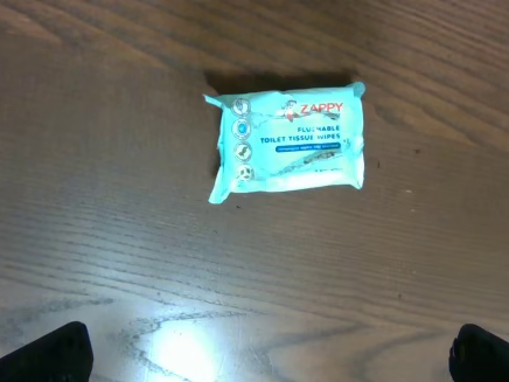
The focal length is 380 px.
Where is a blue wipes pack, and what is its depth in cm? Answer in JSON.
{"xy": [291, 145], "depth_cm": 27.5}
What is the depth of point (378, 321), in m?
0.354
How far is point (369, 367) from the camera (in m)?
0.360
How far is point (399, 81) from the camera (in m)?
0.317
